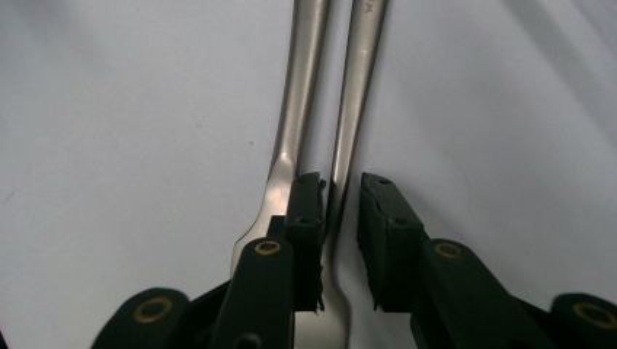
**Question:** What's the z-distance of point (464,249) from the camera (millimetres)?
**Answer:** 64 millimetres

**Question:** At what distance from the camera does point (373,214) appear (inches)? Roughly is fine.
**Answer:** 3 inches

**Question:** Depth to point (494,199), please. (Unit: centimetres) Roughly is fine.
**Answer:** 10 centimetres

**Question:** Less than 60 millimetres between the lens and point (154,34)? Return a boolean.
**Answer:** false

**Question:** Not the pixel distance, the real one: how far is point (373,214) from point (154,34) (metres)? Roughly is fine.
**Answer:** 0.11 metres

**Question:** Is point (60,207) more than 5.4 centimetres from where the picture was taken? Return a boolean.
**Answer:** true

